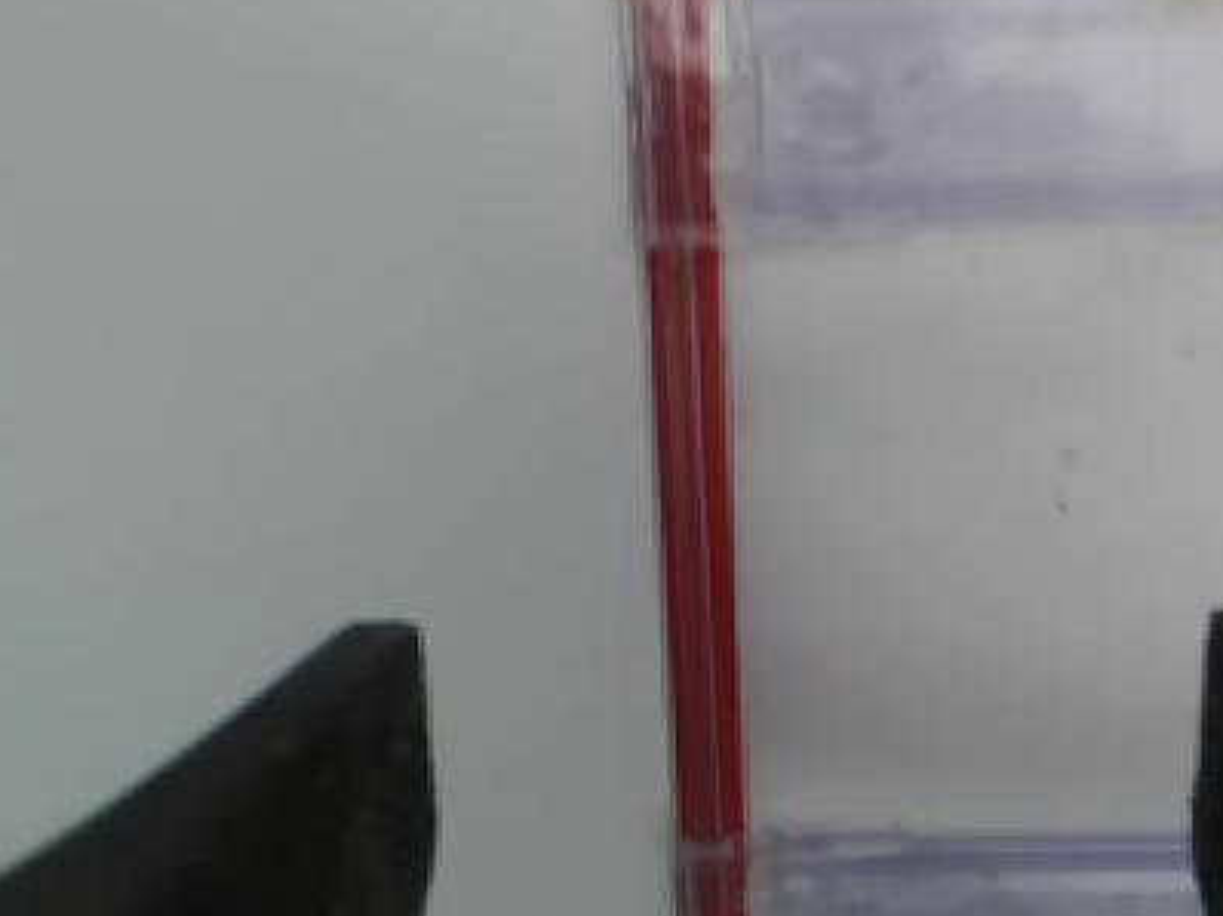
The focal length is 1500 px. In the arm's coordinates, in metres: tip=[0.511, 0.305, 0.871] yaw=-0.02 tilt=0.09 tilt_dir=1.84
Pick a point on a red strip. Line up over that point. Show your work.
Red strip: at (686, 484)
Where the gripper would land: (822, 370)
Offset right in the picture ≈ -0.021 m
Offset up in the picture ≈ -0.018 m
Picture right, in the arm's axes = (cos(yaw), sin(yaw)) = (cos(-0.02), sin(-0.02)) = (1.000, -0.020)
Picture up, in the arm's axes = (-sin(yaw), cos(yaw)) = (0.020, 1.000)
Move = offset right × picture right + offset up × picture up = -0.021 × (1.000, -0.020) + (-0.018) × (0.020, 1.000) = (-0.021, -0.018) m
Target = tip + move = (0.511, 0.305) + (-0.021, -0.018) = (0.490, 0.287) m
Distance to move = √((-0.021)² + (-0.018)²) = 0.028 m
Already lined up (within 0.02 m)? 0.028 ≥ 0.02, so no
